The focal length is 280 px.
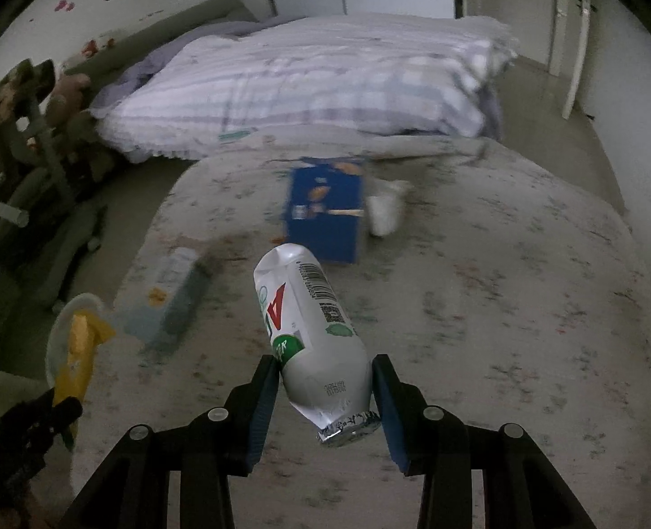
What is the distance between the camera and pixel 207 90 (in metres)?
0.469

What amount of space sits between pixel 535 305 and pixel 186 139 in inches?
27.80

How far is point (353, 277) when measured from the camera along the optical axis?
25.5 centimetres

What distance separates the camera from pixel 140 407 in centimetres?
20.8

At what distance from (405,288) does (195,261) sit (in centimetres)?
20.3

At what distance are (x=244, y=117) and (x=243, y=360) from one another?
41.0cm

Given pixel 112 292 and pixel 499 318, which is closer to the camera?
pixel 499 318

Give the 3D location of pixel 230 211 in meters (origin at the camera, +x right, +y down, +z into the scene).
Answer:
(-0.121, -0.069, 0.336)

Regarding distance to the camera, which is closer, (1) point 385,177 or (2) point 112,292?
(1) point 385,177

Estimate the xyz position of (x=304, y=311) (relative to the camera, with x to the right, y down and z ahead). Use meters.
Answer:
(-0.010, 0.021, 0.122)

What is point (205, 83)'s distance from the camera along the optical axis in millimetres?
476

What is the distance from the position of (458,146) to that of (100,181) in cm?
174.4

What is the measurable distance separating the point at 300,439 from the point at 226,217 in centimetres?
26.6

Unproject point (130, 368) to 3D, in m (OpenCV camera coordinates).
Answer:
(-0.218, 0.109, 0.235)

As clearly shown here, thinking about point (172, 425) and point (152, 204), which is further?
point (152, 204)

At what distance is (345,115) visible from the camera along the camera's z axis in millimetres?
291

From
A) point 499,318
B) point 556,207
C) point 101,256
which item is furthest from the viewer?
point 101,256

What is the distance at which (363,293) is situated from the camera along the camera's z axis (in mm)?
244

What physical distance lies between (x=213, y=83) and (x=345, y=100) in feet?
1.215

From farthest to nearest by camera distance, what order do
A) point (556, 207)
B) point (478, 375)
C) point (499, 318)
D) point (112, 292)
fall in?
point (112, 292) → point (556, 207) → point (499, 318) → point (478, 375)

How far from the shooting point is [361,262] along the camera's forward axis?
0.262 meters

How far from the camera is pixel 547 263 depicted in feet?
0.762

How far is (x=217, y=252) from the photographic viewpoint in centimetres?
30.1
